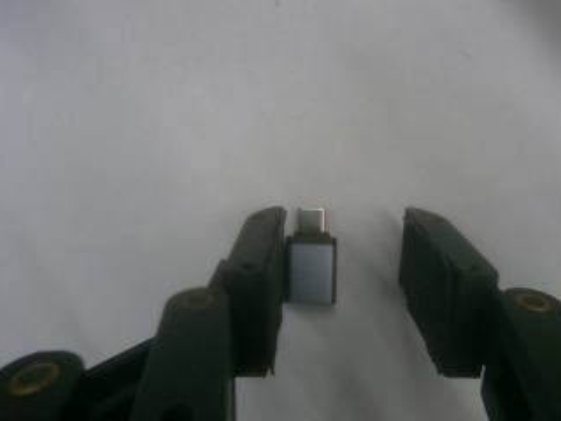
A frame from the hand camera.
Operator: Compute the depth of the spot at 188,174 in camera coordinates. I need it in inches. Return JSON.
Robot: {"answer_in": 4.7}
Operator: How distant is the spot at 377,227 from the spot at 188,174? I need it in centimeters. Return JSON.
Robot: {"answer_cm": 6.0}
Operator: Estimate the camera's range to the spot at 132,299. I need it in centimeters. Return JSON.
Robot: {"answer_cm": 11.5}
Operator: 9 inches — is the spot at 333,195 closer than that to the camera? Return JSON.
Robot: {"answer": true}
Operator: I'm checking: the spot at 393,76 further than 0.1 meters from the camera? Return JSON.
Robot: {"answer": true}
